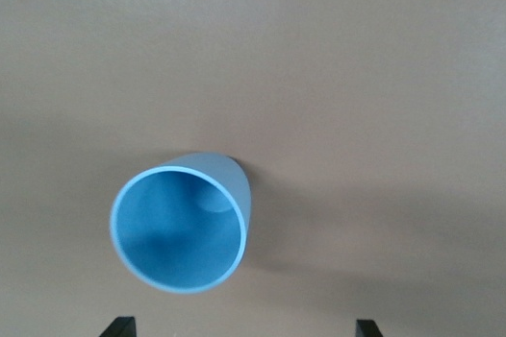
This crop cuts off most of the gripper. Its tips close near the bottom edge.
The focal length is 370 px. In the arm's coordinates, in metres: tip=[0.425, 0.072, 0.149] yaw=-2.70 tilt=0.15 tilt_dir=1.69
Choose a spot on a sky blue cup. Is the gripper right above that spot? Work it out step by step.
Sky blue cup: at (180, 217)
Where the gripper would land: (267, 215)
Gap right in the picture: about -0.066 m
Gap up in the picture: about 0.008 m
Picture right, in the arm's axes = (cos(yaw), sin(yaw)) = (cos(-2.70), sin(-2.70)) = (-0.904, -0.427)
Picture up, in the arm's axes = (-sin(yaw), cos(yaw)) = (0.427, -0.904)
Move = gap right * picture right + gap up * picture up = -0.066 * (-0.904, -0.427) + 0.008 * (0.427, -0.904) = (0.063, 0.021) m
Target = tip + move = (0.425, 0.072) + (0.063, 0.021) = (0.488, 0.093) m
Length of the move = sqrt(0.063^2 + 0.021^2) = 0.066 m
Lined up (within 0.02 m)? 0.066 >= 0.02, so no
